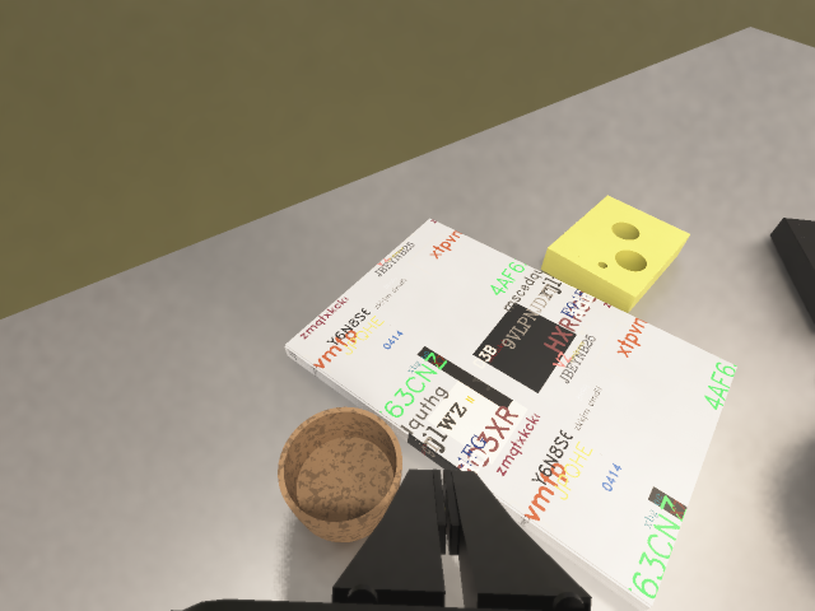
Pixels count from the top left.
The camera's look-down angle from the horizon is 50°.
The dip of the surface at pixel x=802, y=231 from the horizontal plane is 0°.
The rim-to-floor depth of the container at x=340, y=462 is 27mm.
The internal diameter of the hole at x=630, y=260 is 23mm.
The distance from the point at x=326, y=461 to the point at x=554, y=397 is 139mm.
